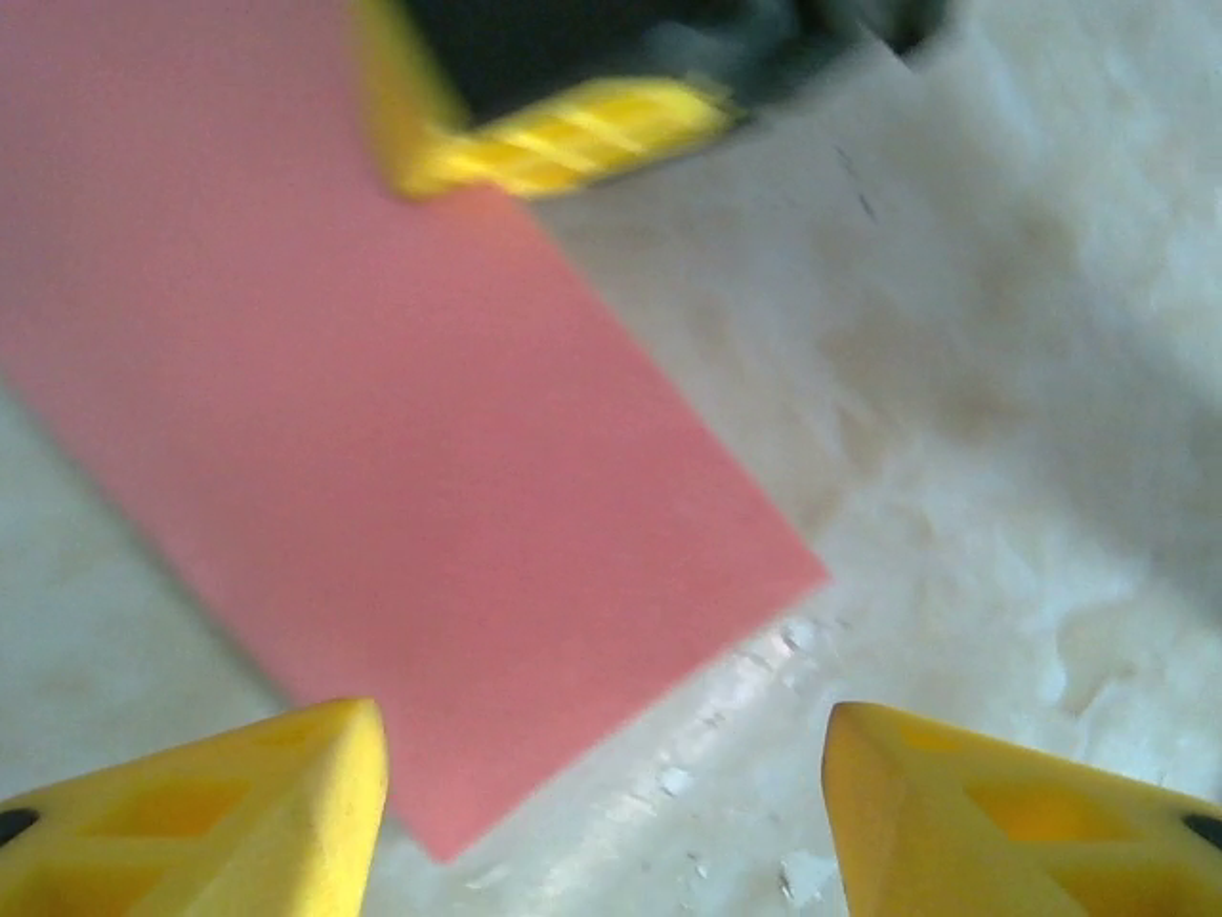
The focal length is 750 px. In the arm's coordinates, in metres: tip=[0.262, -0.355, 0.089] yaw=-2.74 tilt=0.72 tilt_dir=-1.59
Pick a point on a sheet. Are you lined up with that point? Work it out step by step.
Sheet: at (382, 440)
Where the gripper would land if lowered vertically: (488, 684)
Error right in the image ≈ -0.026 m
Error up in the image ≈ 0.052 m
Image right, in the arm's axes = (cos(yaw), sin(yaw)) = (cos(-2.74), sin(-2.74)) = (-0.920, -0.391)
Image up, in the arm's axes = (-sin(yaw), cos(yaw)) = (0.391, -0.920)
Move = error right * image right + error up * image up = -0.026 * (-0.920, -0.391) + 0.052 * (0.391, -0.920) = (0.044, -0.038) m
Target = tip + move = (0.262, -0.355) + (0.044, -0.038) = (0.306, -0.393) m
Distance to move = sqrt(0.044^2 + (-0.038)^2) = 0.058 m
Lined up (within 0.02 m)? 0.058 >= 0.02, so no
